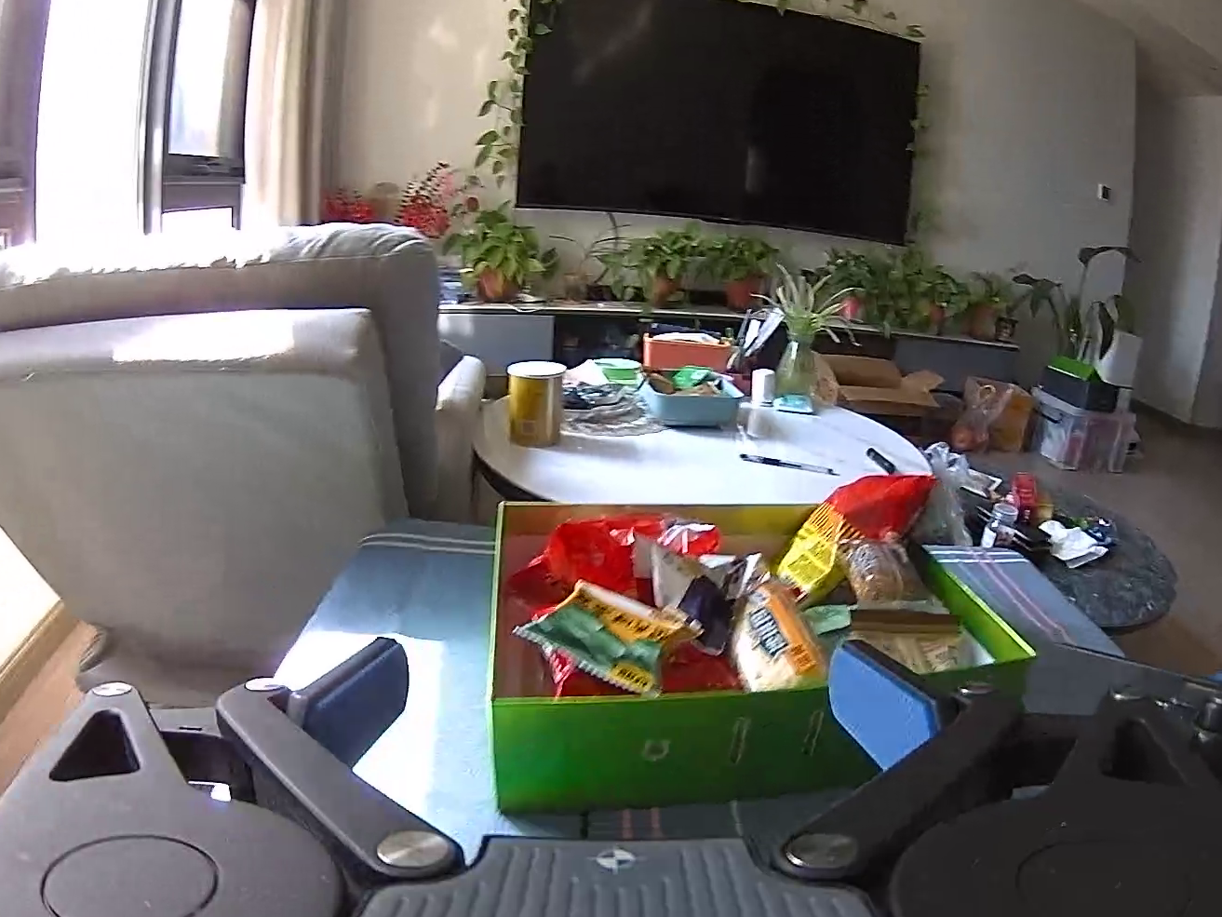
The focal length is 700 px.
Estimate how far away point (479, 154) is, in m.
2.238
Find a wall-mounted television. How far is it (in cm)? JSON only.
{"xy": [718, 111], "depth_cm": 225.2}
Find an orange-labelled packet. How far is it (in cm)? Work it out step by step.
Location: (778, 638)
Edges: (733, 660), (805, 621)
Apparent span = √((805 − 733)² + (660 − 621)²) = 82 px
Actual span ≈ 3.9 cm
Distance = focal length × actual span ÷ apparent span = 700 × 3.9 ÷ 82 = 33.3 cm
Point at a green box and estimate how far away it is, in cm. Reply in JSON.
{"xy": [691, 744], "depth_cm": 28.1}
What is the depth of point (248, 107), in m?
1.732
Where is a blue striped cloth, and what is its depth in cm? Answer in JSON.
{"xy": [393, 605], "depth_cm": 43.3}
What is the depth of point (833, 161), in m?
2.375
